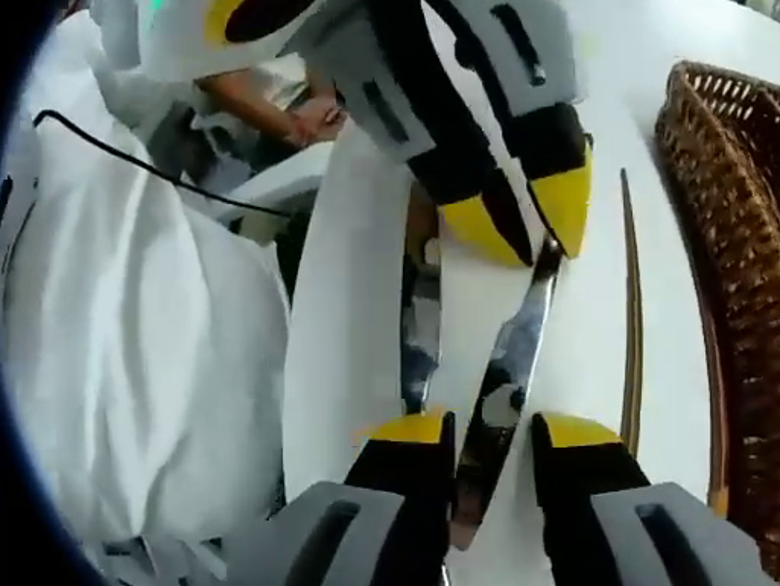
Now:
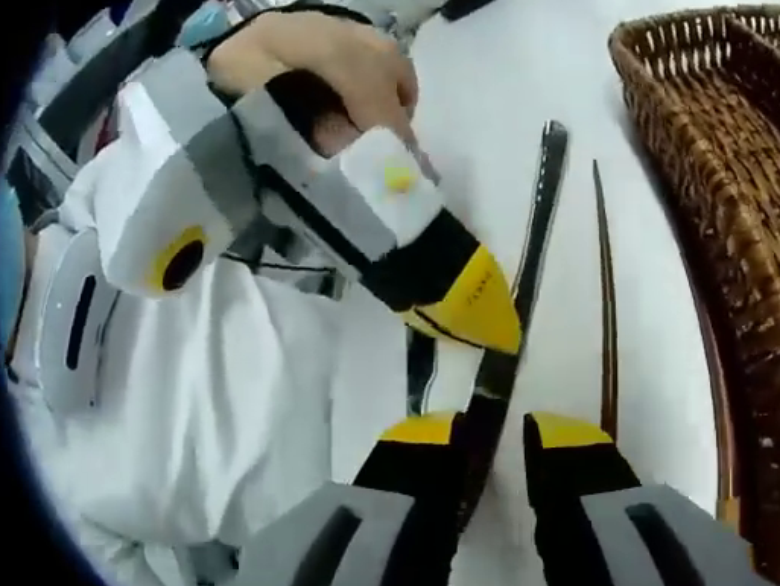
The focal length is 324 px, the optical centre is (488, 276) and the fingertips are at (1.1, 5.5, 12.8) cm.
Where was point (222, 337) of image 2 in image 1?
[142, 276]
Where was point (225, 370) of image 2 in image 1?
[141, 321]
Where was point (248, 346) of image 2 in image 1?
[172, 292]
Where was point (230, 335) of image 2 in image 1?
[150, 276]
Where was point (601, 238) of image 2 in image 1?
[628, 240]
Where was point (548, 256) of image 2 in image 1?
[581, 247]
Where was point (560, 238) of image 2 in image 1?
[590, 231]
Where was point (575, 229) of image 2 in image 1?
[603, 225]
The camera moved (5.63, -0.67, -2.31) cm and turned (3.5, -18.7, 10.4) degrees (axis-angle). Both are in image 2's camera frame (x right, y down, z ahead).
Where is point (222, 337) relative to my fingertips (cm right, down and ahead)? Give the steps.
Same point in image 1: (142, 276)
Lens distortion: too large to triangulate
Depth by eye ~ 21.3 cm
Right of the camera ~ -23.9 cm
Down from the camera ~ 5.5 cm
From the fingertips = (right, down, depth) - fingertips = (-23.9, 5.5, 21.3) - (1.1, 5.5, 12.8) = (-25.0, 0.0, 8.5) cm
Would closing now pinch that exact spot? no
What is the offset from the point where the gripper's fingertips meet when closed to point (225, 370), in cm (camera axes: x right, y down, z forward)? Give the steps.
Same point in image 1: (141, 321)
Lens distortion: too large to triangulate
Depth by eye ~ 20.1 cm
Right of the camera ~ -22.8 cm
Down from the camera ~ 8.2 cm
From the fingertips = (right, down, depth) - fingertips = (-22.8, 8.2, 20.1) - (1.1, 5.5, 12.8) = (-23.9, 2.7, 7.3) cm
Would closing now pinch that exact spot? no
